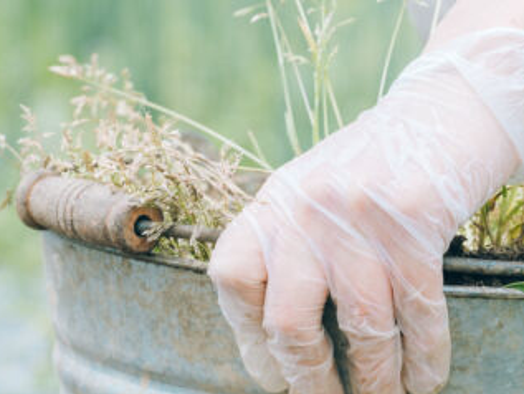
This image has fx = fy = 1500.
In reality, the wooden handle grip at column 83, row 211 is 2.2 centimeters wide.
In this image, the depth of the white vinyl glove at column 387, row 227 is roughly 53.1 centimeters.
